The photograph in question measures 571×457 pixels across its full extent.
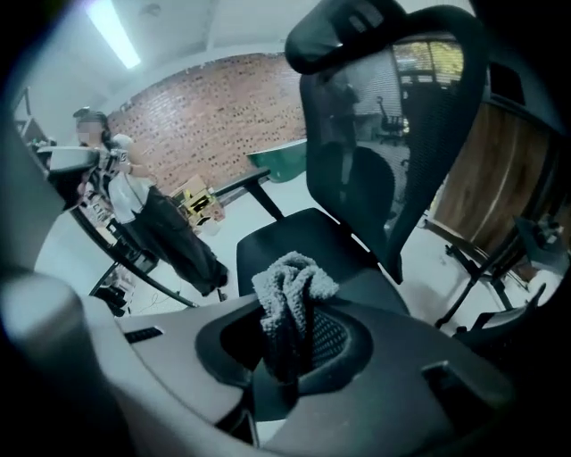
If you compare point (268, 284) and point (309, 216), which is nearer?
point (268, 284)

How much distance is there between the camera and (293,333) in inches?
3.20

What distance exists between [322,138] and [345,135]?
93 mm

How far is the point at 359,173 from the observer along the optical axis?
0.284 m

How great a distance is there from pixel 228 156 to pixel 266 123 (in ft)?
3.600

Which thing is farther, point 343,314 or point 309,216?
point 309,216

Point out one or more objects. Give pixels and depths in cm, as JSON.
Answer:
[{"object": "grey terry cloth", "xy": [290, 286], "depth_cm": 8.7}]

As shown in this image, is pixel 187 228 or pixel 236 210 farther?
pixel 236 210

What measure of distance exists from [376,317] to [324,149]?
1.367 ft

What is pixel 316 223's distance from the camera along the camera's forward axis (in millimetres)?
602

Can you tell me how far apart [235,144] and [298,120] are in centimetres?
170.3

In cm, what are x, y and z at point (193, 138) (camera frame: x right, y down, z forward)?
(-167.4, -159.2, 187.4)

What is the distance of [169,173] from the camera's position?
1.861 metres

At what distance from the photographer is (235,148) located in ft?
7.752

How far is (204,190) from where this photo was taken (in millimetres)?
2023

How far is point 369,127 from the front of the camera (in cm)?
20.3

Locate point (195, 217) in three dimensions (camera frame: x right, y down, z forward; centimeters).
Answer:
(-150.1, -16.7, 198.5)

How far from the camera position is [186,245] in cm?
94.3
